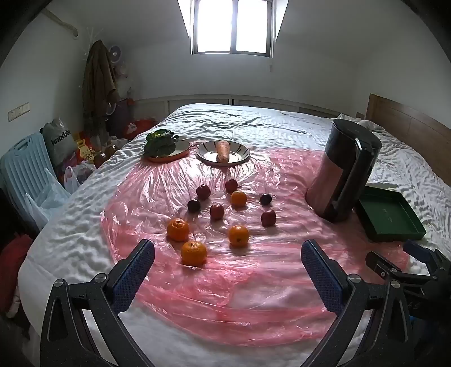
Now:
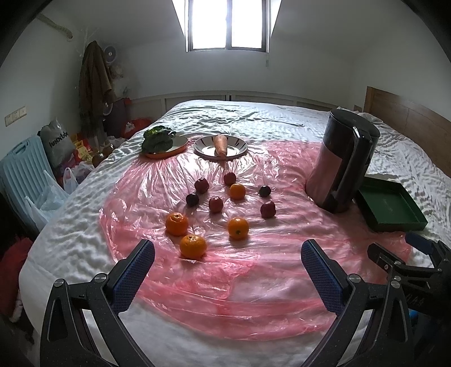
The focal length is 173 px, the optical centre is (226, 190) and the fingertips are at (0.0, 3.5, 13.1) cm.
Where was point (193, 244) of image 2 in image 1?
[195, 250]
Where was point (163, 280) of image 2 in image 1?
[164, 285]
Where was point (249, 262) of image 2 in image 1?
[248, 270]
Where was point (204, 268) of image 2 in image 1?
[205, 275]
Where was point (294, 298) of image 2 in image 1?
[292, 306]
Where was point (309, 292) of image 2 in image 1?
[307, 300]
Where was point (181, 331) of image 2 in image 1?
[182, 336]
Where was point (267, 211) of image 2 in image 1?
[268, 219]
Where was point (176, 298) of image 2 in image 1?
[177, 304]
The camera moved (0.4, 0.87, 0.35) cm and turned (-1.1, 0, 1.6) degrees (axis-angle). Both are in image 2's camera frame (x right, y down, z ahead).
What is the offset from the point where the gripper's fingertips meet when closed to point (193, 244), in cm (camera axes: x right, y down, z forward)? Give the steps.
Same point in image 1: (195, 250)
Lens distortion: small
Without the rotation = (195, 250) rotated by (1.1, 0, -1.6) degrees = (197, 247)
Parallax in x = 197 - 193 = 4 px, too small to triangulate
Depth by eye ≈ 26.4 cm
Right of the camera ≈ -5.2 cm
Down from the camera ≈ 8.6 cm
From the fingertips = (right, down, depth) - fingertips = (-5.2, 8.6, 26.4) - (0.0, 3.5, 13.1) = (-5.2, 5.1, 13.3) cm
Between the fingers? no
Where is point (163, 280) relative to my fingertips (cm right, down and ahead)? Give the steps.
Same point in image 1: (164, 285)
Lens distortion: too large to triangulate
Depth by eye ≈ 22.2 cm
Right of the camera ≈ -9.4 cm
Down from the camera ≈ 13.4 cm
From the fingertips = (right, down, depth) - fingertips = (-9.4, 13.4, 22.2) - (0.0, 3.5, 13.1) = (-9.4, 9.9, 9.1) cm
Between the fingers? no
